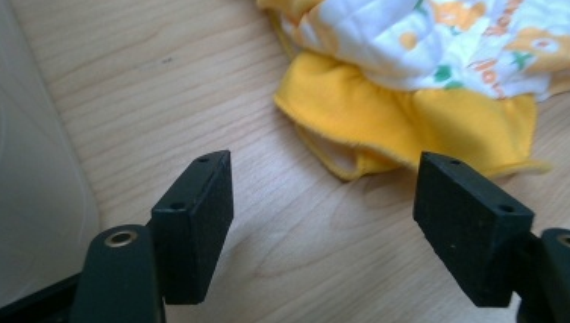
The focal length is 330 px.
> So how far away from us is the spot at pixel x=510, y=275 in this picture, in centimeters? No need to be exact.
7 cm
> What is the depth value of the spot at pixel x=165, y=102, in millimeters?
145 mm
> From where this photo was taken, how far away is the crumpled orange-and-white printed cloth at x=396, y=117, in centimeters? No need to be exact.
13 cm
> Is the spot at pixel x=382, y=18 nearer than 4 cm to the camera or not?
No
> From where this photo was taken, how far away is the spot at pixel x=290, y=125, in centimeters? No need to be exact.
14 cm
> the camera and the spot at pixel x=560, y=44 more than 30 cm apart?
No
